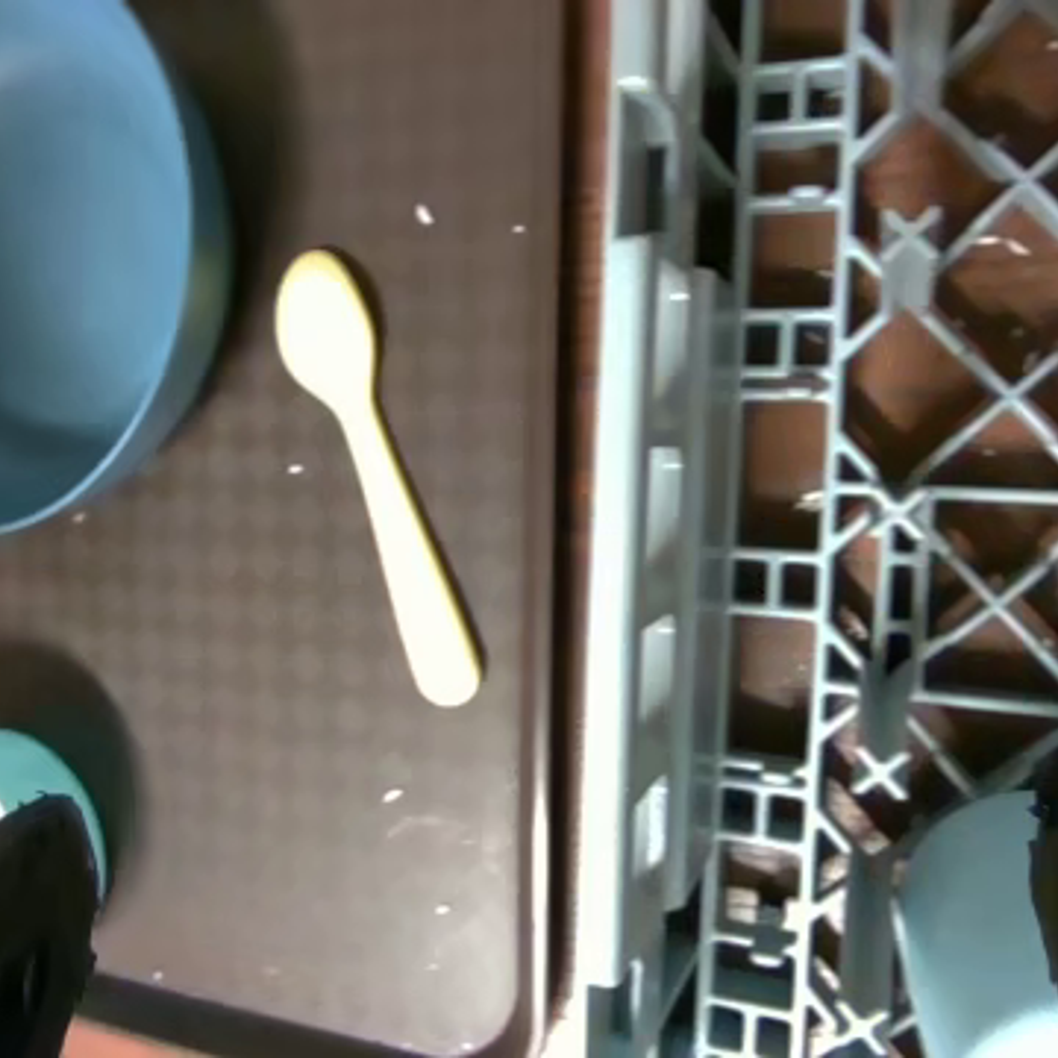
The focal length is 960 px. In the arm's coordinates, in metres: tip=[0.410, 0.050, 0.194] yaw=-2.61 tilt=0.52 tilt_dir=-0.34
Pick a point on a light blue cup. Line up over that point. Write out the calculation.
Light blue cup: at (1, 254)
Spot straight below the gripper: (773, 624)
Gap right in the image: about -0.301 m
Gap up in the image: about 0.128 m
Image right, in the arm's axes = (cos(yaw), sin(yaw)) = (cos(-2.61), sin(-2.61)) = (-0.862, -0.507)
Image up, in the arm's axes = (-sin(yaw), cos(yaw)) = (0.507, -0.862)
Move = gap right * image right + gap up * image up = -0.301 * (-0.862, -0.507) + 0.128 * (0.507, -0.862) = (0.324, 0.042) m
Target = tip + move = (0.410, 0.050) + (0.324, 0.042) = (0.734, 0.092) m
Distance to move = sqrt(0.324^2 + 0.042^2) = 0.327 m
Lined up before the move (within 0.02 m)? 0.327 >= 0.02, so no
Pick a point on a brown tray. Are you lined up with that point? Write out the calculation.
Brown tray: at (163, 630)
Spot straight below the gripper: (773, 624)
Gap right in the image: about -0.228 m
Gap up in the image: about -0.018 m
Image right, in the arm's axes = (cos(yaw), sin(yaw)) = (cos(-2.61), sin(-2.61)) = (-0.862, -0.507)
Image up, in the arm's axes = (-sin(yaw), cos(yaw)) = (0.507, -0.862)
Move = gap right * image right + gap up * image up = -0.228 * (-0.862, -0.507) + (-0.018) * (0.507, -0.862) = (0.187, 0.131) m
Target = tip + move = (0.410, 0.050) + (0.187, 0.131) = (0.597, 0.181) m
Distance to move = sqrt(0.187^2 + 0.131^2) = 0.228 m
Lined up (within 0.02 m)? 0.228 >= 0.02, so no
